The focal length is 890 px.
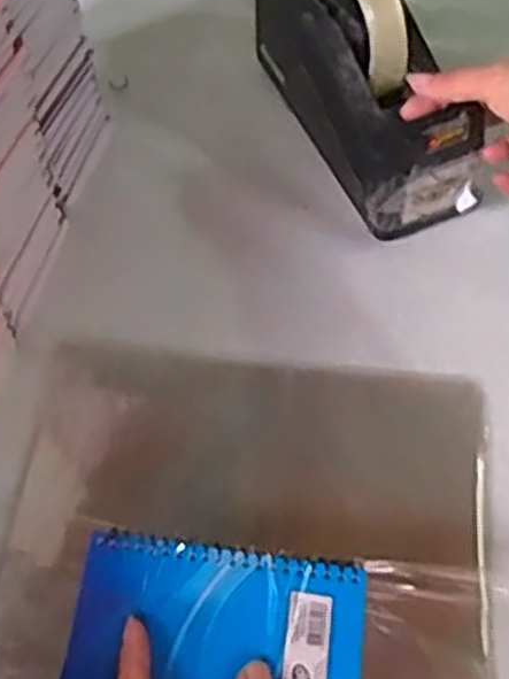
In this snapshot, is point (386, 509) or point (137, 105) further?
point (137, 105)

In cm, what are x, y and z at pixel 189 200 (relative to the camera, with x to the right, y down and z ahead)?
(-4.5, -9.5, 60.2)

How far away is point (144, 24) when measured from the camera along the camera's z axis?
0.710m

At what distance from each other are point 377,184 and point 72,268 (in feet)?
0.667

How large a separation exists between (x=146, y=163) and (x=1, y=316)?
0.169 meters

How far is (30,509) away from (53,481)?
0.95 inches

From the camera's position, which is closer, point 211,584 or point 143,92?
point 211,584

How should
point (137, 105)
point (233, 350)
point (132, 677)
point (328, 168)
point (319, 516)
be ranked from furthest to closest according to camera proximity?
1. point (137, 105)
2. point (328, 168)
3. point (233, 350)
4. point (319, 516)
5. point (132, 677)

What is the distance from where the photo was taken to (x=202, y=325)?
1.843 ft

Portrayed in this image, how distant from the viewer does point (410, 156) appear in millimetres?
528

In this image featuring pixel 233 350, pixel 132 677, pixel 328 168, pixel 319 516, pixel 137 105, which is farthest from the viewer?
pixel 137 105

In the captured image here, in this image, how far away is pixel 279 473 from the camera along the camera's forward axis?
0.508 metres

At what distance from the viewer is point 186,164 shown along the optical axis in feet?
2.034

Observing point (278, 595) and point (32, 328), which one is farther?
point (32, 328)

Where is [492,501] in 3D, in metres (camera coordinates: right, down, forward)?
(0.128, 0.087, 0.499)

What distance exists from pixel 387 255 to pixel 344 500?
0.540ft

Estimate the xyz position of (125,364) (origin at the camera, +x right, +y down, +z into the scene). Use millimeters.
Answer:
(-80, 15, 550)

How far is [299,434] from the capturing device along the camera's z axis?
20.16 inches

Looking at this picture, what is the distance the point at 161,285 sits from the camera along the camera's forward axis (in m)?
0.573

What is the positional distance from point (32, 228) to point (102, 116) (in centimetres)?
12.4

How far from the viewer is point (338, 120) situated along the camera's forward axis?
0.563m

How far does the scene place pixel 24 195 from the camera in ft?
1.727

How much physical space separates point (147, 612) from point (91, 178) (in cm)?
33.1
